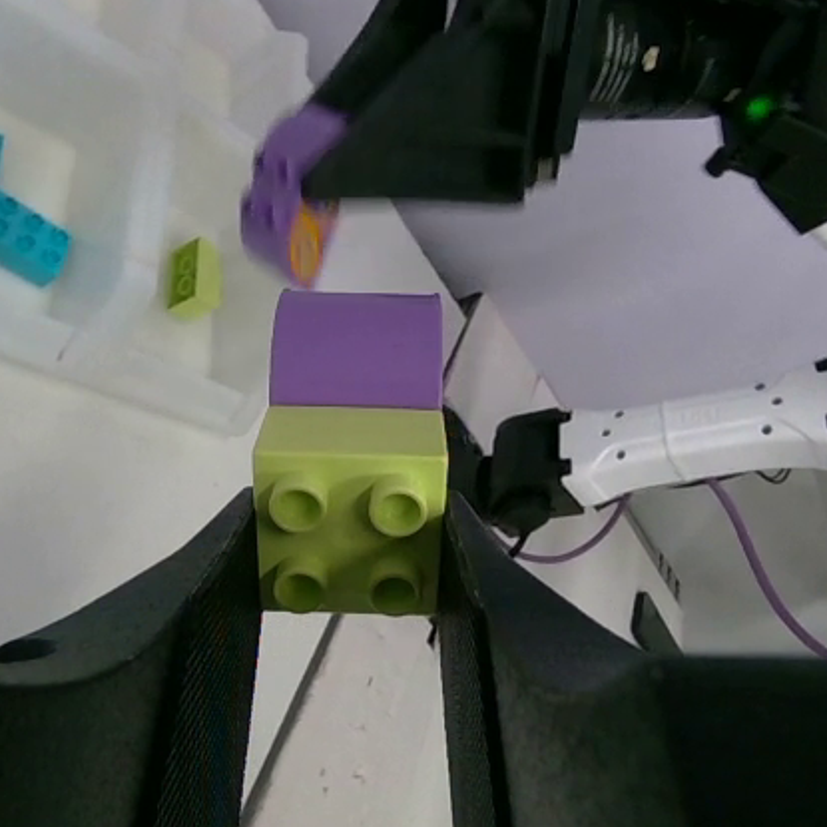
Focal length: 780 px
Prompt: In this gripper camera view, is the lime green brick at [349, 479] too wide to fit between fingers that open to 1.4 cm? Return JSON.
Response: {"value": true}

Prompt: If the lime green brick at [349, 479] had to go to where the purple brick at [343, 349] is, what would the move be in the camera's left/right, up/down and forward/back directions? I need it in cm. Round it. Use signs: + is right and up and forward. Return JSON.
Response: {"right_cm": 0, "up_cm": 2, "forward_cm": 2}

